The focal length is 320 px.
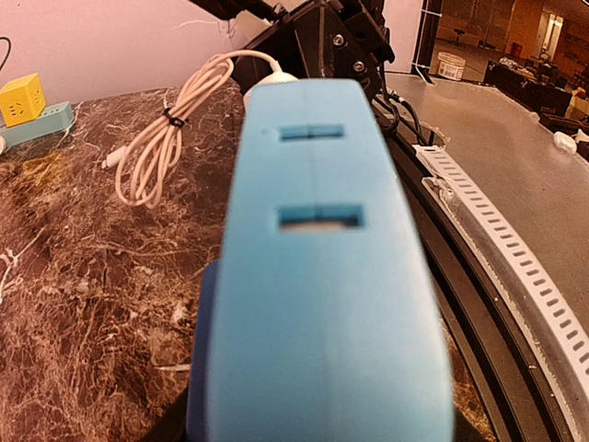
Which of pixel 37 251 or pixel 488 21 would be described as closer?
pixel 37 251

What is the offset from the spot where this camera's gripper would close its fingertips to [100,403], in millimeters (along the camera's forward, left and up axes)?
(42, 106, -47)

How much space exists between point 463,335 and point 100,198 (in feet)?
1.06

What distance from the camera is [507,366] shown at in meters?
0.16

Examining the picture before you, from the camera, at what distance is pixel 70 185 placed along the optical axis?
11.03 inches

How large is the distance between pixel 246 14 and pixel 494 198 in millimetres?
293

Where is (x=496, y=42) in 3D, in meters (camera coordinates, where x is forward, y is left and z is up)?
(3.764, -3.406, 2.916)

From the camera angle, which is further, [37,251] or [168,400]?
[37,251]

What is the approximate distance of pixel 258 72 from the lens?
16.7cm

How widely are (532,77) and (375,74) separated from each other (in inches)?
143.31

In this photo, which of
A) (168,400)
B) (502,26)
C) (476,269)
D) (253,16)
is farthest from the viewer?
(502,26)

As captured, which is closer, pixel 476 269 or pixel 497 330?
pixel 497 330

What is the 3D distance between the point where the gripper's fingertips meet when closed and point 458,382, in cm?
5.4

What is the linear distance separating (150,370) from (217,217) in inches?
5.22

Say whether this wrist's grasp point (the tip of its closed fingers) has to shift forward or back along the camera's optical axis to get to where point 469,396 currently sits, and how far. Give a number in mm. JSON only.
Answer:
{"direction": "back", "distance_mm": 18}

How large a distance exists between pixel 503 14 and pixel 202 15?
5450 millimetres

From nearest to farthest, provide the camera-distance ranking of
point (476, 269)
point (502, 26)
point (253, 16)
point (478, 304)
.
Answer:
point (253, 16), point (478, 304), point (476, 269), point (502, 26)

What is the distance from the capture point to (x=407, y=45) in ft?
1.92

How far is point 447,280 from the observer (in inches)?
8.30

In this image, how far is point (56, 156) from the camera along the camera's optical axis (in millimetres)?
328

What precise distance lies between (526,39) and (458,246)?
546.8 cm

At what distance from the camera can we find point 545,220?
26.3cm

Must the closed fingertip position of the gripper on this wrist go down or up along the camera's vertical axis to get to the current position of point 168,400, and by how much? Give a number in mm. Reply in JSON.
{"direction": "down", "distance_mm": 41}

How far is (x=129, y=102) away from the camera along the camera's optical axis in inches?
17.75

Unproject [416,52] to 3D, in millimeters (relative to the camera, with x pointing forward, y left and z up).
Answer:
(592, -288, 376)

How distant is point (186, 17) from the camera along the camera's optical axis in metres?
0.48

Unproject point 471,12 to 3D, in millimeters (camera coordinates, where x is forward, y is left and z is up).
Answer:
(3845, -3097, 3517)
